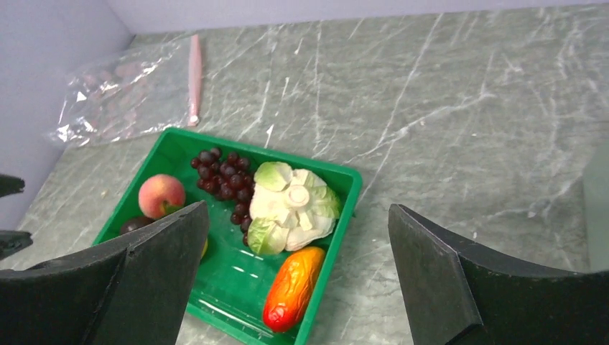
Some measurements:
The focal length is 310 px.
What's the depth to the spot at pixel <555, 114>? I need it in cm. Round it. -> 45 centimeters
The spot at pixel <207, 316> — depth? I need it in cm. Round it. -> 38 centimeters
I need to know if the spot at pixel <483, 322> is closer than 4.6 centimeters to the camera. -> No
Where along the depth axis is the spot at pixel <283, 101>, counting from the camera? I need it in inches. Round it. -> 23 inches
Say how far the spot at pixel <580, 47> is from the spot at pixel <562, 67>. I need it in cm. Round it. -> 5 centimeters
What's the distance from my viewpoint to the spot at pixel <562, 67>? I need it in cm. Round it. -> 47 centimeters
